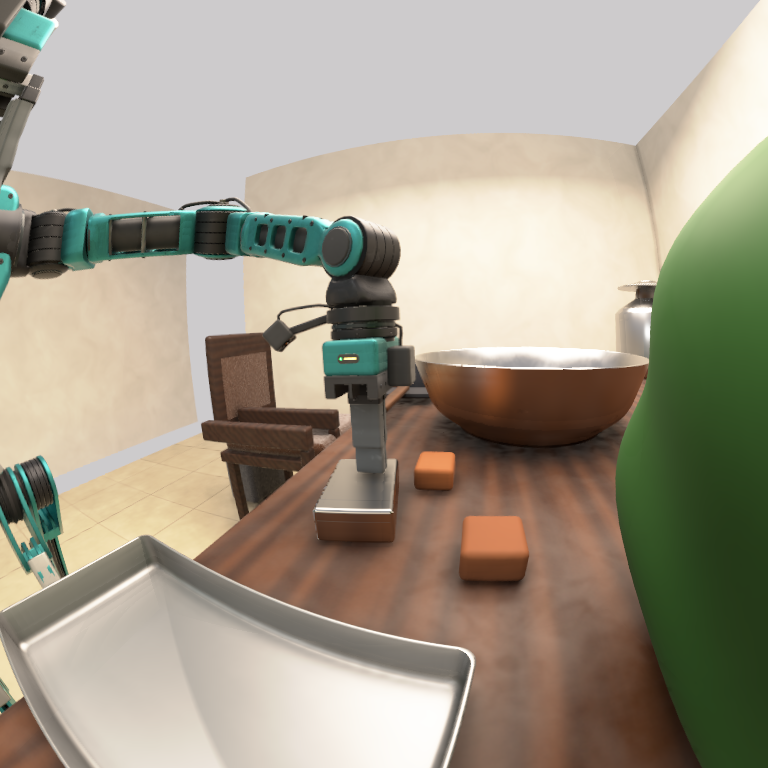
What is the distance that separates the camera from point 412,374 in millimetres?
305

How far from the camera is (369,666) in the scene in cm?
13.7

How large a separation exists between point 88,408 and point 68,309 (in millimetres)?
910

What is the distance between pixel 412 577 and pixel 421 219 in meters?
2.62

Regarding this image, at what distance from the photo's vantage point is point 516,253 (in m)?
2.26

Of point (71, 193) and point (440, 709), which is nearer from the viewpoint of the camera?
point (440, 709)

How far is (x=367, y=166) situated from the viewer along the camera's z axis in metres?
2.40

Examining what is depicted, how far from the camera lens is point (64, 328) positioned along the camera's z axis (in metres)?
1.89

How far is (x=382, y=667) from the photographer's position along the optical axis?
13.5 centimetres

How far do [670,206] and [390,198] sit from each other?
227.6 cm

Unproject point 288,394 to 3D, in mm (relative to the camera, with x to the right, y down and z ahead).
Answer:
(-862, 95, 2912)

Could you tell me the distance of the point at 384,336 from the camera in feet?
0.95

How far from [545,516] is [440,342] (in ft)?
7.54

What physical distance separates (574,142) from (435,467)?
3055 millimetres

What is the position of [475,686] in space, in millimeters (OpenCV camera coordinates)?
(48, 160, 119)

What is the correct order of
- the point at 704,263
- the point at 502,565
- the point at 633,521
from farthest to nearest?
the point at 502,565 > the point at 633,521 > the point at 704,263

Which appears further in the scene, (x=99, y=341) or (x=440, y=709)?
(x=99, y=341)

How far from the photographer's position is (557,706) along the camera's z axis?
93mm

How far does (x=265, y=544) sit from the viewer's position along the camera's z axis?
0.860 feet

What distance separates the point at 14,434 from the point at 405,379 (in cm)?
311.4

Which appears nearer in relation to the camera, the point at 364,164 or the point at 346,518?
the point at 346,518

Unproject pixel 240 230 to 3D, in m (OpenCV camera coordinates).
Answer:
(-0.192, -0.206, 0.384)

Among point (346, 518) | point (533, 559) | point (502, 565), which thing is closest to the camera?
point (502, 565)
